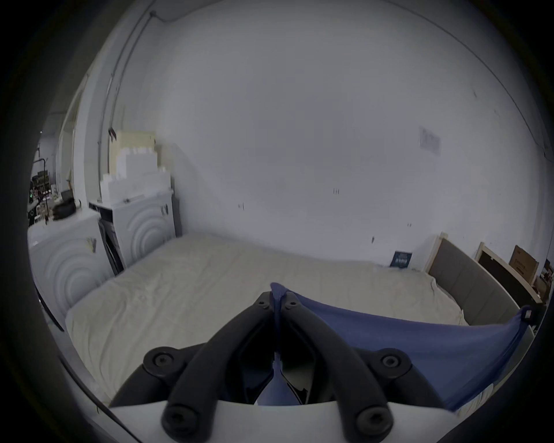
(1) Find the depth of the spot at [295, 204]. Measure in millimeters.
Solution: ~1102 millimeters
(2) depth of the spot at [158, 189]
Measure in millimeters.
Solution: ~1052 millimeters
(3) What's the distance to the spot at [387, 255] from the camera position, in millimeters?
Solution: ~1065 millimeters
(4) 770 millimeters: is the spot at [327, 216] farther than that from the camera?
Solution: yes
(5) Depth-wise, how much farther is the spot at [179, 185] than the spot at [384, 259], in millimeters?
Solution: ~179 millimeters
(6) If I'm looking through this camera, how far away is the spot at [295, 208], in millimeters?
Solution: ~1111 millimeters
